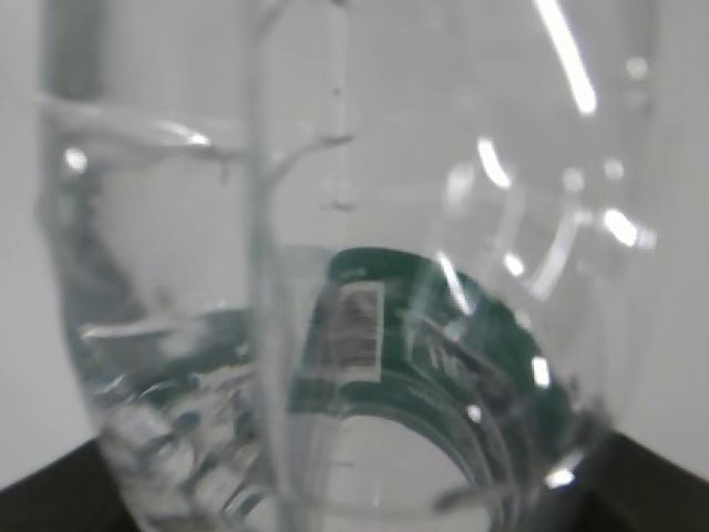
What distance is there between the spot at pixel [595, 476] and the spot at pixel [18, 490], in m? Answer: 0.072 metres
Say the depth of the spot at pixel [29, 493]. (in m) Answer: 0.065 metres
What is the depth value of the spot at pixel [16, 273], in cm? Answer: 30.5 centimetres
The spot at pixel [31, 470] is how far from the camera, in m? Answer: 0.321 metres
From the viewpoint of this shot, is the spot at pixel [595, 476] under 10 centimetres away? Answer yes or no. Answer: yes
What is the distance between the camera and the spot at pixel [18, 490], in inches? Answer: 2.6 inches
